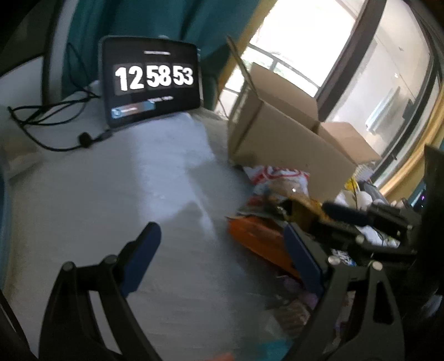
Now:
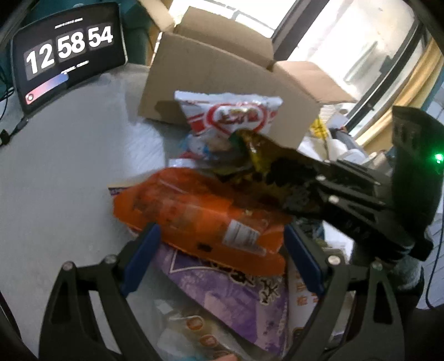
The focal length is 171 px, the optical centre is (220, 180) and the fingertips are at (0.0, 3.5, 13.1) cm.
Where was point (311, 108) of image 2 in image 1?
[348, 168]
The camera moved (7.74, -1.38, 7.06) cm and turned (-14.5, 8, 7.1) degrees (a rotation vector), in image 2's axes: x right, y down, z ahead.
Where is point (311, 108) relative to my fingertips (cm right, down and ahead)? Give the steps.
In image 1: (348, 168)
Lens distortion: too large to triangulate
Depth ≈ 23.3 cm
Right of the camera ≈ 15.0 cm
Down from the camera ≈ -11.6 cm
From the fingertips = (right, down, depth) − fingertips = (15.0, -11.6, 23.3) − (0.0, 3.5, 13.1) = (15.0, -15.1, 10.2) cm
Is that point where the fingertips would close? no
